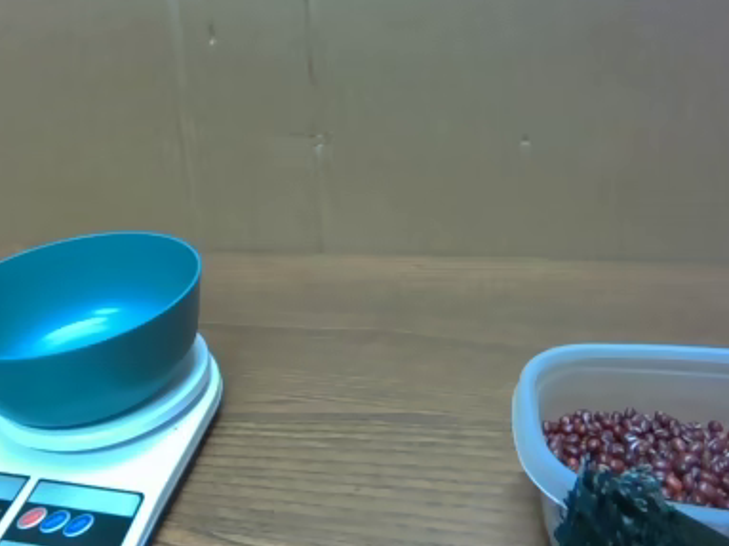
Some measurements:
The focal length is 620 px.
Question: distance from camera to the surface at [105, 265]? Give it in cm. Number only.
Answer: 43.7

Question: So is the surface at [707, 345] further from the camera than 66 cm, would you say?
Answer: no

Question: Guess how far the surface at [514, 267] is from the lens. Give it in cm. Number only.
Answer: 60.4

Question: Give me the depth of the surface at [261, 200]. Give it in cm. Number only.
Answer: 64.4

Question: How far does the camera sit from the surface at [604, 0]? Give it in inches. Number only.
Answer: 20.7

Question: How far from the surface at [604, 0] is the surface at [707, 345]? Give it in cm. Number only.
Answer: 27.8

